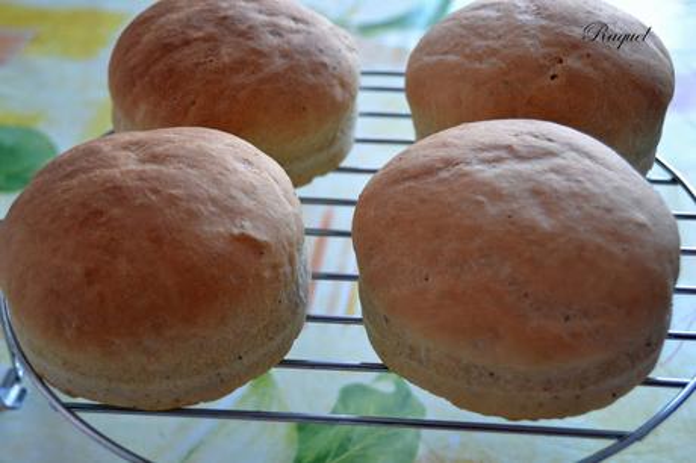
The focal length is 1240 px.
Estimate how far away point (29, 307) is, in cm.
37.6
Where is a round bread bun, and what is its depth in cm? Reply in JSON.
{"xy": [516, 268], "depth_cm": 36.3}
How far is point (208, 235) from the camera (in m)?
0.381
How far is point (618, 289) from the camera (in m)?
0.361
